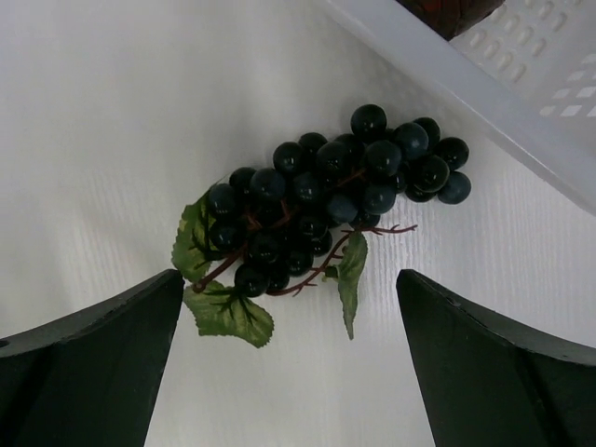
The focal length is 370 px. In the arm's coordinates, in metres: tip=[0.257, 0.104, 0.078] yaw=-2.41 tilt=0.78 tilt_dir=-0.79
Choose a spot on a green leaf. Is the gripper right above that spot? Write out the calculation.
Green leaf: pixel (222, 312)
Spot straight below the gripper: (293, 260)
Error right in the image ≈ -0.035 m
Error up in the image ≈ -0.025 m
Image right, in the arm's axes = (cos(yaw), sin(yaw)) = (cos(-2.41), sin(-2.41)) = (-0.744, -0.668)
Image up, in the arm's axes = (-sin(yaw), cos(yaw)) = (0.668, -0.744)
Move = error right × image right + error up × image up = -0.035 × (-0.744, -0.668) + (-0.025) × (0.668, -0.744) = (0.009, 0.042) m
Goal = tip + move = (0.257, 0.104) + (0.009, 0.042) = (0.266, 0.146) m
Length of the move = √(0.009² + 0.042²) = 0.043 m
Lined up (within 0.02 m)? 0.043 ≥ 0.02, so no
